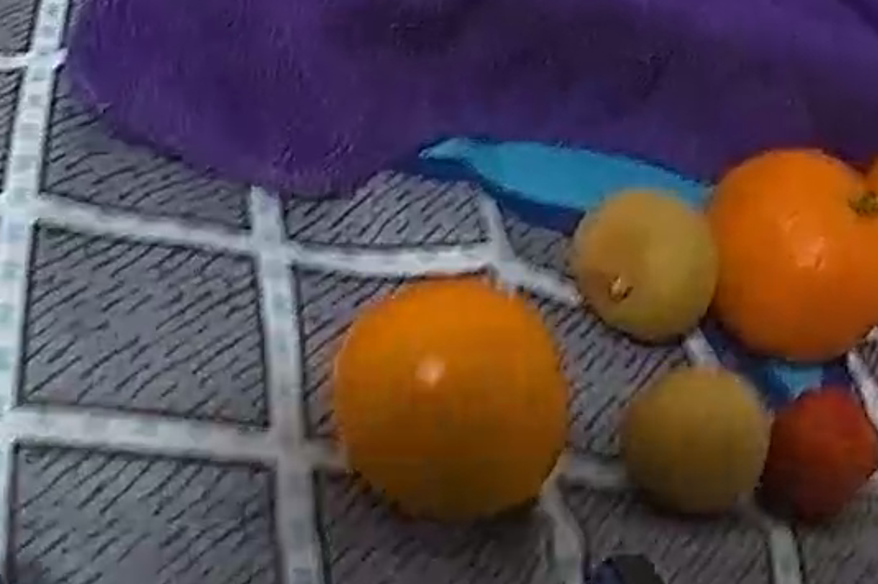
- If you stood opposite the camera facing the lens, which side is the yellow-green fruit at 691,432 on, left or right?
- left
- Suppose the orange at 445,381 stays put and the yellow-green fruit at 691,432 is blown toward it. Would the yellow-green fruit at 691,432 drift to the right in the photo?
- no
